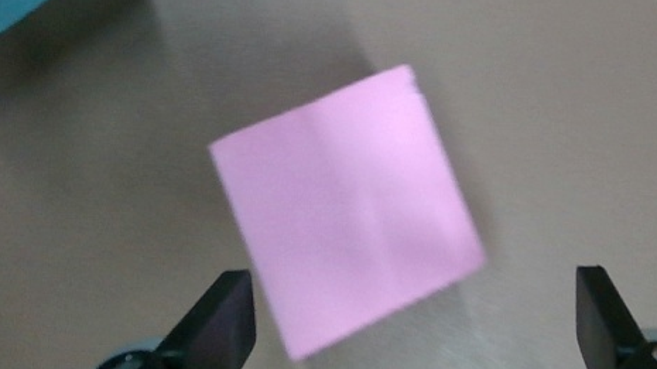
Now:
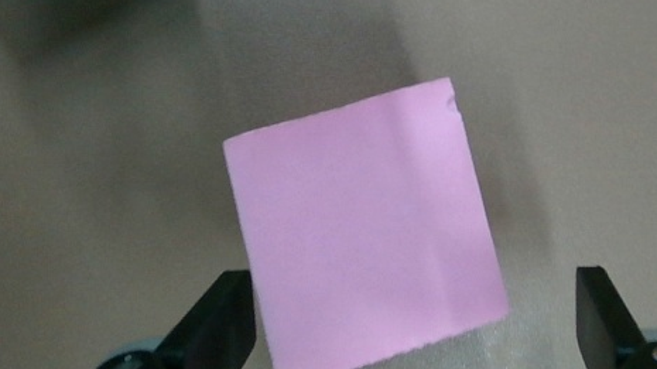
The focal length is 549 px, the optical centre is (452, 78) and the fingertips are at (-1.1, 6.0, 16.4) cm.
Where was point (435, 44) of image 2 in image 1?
[388, 39]
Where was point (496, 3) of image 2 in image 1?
out of view
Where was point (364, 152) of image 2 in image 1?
[341, 137]
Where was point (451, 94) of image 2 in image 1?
[412, 78]
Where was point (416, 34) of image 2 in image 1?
[369, 32]
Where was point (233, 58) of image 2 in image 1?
[200, 73]
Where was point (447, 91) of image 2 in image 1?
[408, 76]
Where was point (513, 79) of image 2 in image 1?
[464, 62]
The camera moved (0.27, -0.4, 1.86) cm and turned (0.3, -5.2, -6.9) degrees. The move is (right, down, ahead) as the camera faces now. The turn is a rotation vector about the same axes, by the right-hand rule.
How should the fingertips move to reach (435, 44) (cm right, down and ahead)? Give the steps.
Same point in image 1: (388, 39)
Lens distortion: small
With the camera's turn undone = (388, 39) rotated by (-0.3, 5.2, 6.9) degrees = (443, 38)
Disparity in x = 443 - 435 = 8 px, too small to triangulate
Depth ≈ 20.5 cm
Right of the camera = (x - centre x) · depth / focal length = (435 - 452) · 20.5 / 549 = -0.6 cm
Down from the camera = (y - centre y) · depth / focal length = (44 - 78) · 20.5 / 549 = -1.3 cm
Offset = (right, down, depth) - fingertips = (-0.6, -1.3, 20.5) - (-1.1, 6.0, 16.4) = (0.5, -7.3, 4.1) cm
Would closing now pinch that exact spot? no
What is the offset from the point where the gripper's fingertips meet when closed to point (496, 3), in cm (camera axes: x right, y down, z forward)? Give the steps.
Same point in image 1: out of view, so can't triangulate
Depth ≈ 21.1 cm
Right of the camera = (x - centre x) · depth / focal length = (496 - 452) · 21.1 / 549 = 1.7 cm
Down from the camera = (y - centre y) · depth / focal length = (3 - 78) · 21.1 / 549 = -2.9 cm
Offset = (right, down, depth) - fingertips = (1.7, -2.9, 21.1) - (-1.1, 6.0, 16.4) = (2.8, -8.9, 4.7) cm
Would closing now pinch that exact spot? no
